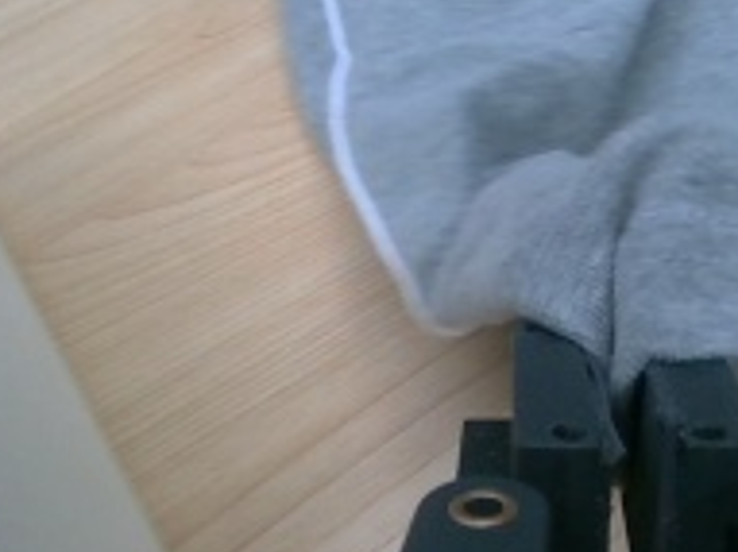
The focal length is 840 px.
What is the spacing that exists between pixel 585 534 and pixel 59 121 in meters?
0.253

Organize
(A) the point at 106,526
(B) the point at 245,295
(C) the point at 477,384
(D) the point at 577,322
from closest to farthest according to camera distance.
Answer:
(D) the point at 577,322 → (A) the point at 106,526 → (C) the point at 477,384 → (B) the point at 245,295

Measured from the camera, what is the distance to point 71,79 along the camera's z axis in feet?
0.981

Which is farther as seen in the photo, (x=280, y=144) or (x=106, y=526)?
(x=280, y=144)

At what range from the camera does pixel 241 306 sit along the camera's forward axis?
8.97 inches

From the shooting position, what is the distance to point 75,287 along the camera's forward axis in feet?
0.811

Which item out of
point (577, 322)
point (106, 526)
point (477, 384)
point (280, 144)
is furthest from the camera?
point (280, 144)

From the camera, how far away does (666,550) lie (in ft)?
0.247

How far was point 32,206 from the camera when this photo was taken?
0.270 metres

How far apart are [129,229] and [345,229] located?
64mm

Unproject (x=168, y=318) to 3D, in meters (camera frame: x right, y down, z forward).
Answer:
(-0.051, 0.012, 0.233)

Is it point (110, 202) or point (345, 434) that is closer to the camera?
point (345, 434)

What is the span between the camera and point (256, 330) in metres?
0.222

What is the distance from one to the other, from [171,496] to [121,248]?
78mm

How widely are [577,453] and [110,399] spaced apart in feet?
0.559

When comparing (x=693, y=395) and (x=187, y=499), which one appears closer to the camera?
(x=693, y=395)

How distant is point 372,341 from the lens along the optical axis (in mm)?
211

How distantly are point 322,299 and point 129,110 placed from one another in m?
0.104

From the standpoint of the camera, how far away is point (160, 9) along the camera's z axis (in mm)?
308

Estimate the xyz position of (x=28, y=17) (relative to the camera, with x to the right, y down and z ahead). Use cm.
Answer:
(-11.6, -9.0, 32.4)

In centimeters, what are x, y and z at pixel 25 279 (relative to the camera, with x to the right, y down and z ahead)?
(-9.3, 0.2, 25.3)

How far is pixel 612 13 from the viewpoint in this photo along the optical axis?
0.700ft
